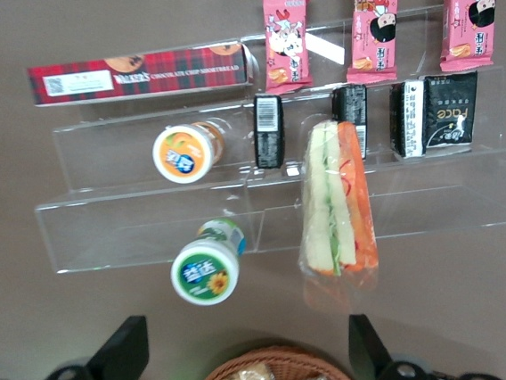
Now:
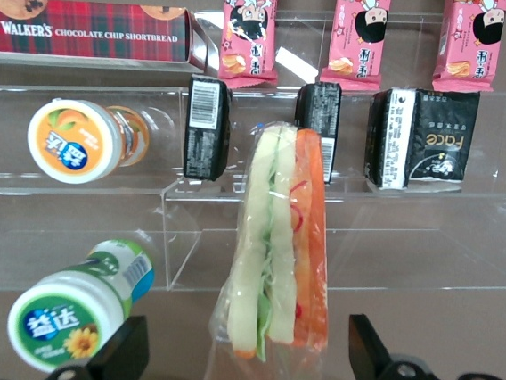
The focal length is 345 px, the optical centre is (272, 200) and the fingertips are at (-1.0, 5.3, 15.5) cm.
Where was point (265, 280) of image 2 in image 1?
[332, 228]
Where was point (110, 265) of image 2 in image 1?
[222, 234]
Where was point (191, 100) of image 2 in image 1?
[256, 112]
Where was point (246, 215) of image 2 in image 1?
[312, 188]
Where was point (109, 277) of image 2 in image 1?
[224, 241]
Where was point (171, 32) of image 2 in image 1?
[233, 63]
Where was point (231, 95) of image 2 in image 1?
[281, 102]
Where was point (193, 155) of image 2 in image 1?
[263, 152]
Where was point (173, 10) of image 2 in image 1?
[233, 46]
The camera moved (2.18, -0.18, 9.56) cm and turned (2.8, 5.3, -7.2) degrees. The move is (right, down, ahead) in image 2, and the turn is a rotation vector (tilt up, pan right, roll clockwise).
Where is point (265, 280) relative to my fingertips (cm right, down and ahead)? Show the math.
In image 1: (332, 228)
Lens distortion: small
With the camera's turn undone = (332, 228) rotated by (-2.8, -5.3, 7.2) degrees = (295, 250)
Parallax in x = 295 - 265 = 30 px
Pixels from centre = 295 - 272 = 23 px
Depth = (focal length * move right - pixels from centre * move ahead) / parallax = (345 * 2.18 - 23 * 9.56) / 30 = (752.1 - 219.88) / 30 = 532.22 / 30 = 17.7 cm
Right of the camera = (x - centre x) * depth / focal length = (265 - 272) * 17.7 / 345 = -0.4 cm
Down from the camera = (y - centre y) * depth / focal length = (280 - 200) * 17.7 / 345 = 4.1 cm
Offset = (right, down, depth) - fingertips = (-0.4, 4.1, 17.7) - (-1.0, 5.3, 15.5) = (0.6, -1.2, 2.2) cm
Between the fingers? no
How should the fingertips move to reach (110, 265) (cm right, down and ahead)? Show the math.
In image 1: (222, 234)
Lens distortion: small
With the camera's turn undone = (222, 234) rotated by (-2.8, -5.3, 7.2) degrees = (184, 243)
Parallax in x = 184 - 110 = 74 px
Pixels from centre = 184 - 272 = -88 px
Depth = (focal length * move right - pixels from centre * move ahead) / parallax = (345 * 2.18 - (-88) * 9.56) / 74 = (752.1 - (-841.28)) / 74 = 1593.38 / 74 = 21.5 cm
Right of the camera = (x - centre x) * depth / focal length = (110 - 272) * 21.5 / 345 = -10.1 cm
Down from the camera = (y - centre y) * depth / focal length = (265 - 200) * 21.5 / 345 = 4.1 cm
Offset = (right, down, depth) - fingertips = (-10.1, 4.1, 21.5) - (-1.0, 5.3, 15.5) = (-9.1, -1.2, 6.0) cm
Between the fingers? no
